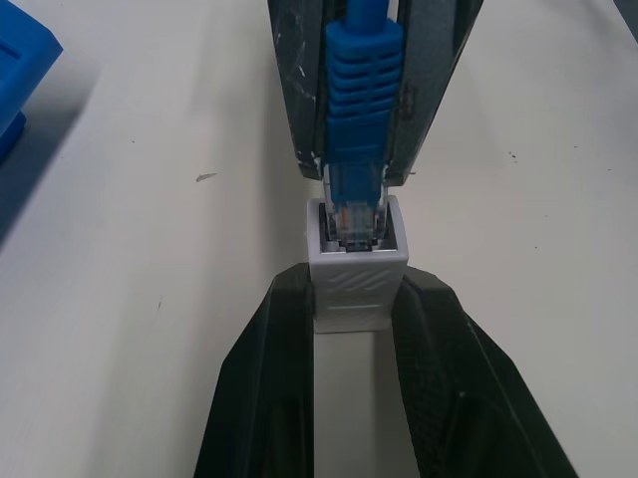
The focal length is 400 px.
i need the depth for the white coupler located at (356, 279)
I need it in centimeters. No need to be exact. 8 centimeters.
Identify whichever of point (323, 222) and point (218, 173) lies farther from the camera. Point (218, 173).
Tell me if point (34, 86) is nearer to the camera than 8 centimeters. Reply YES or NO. NO.
